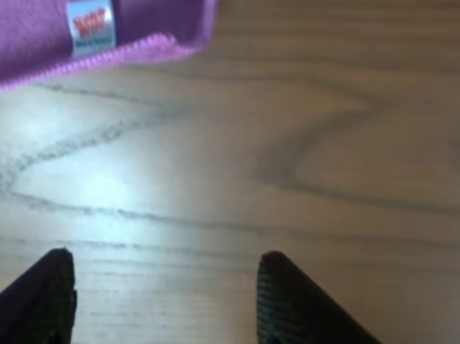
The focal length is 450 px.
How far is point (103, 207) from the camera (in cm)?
23.0
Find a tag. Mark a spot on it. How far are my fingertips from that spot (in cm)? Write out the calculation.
Where the fingertips would meet: at (163, 286), depth ≈ 9.5 cm
Tag: at (89, 11), depth ≈ 18.8 cm
Ahead = object depth − fingertip depth = 18.8 − 9.5 = 9.3 cm
Right of the fingertips ≈ -3.1 cm
Down from the fingertips ≈ -8.1 cm
Distance = √(ahead² + right² + down²) = √(9.3² + (-3.1)² + (-8.1)²) = 12.7 cm
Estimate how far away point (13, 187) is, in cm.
22.9
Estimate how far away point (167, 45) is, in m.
0.185
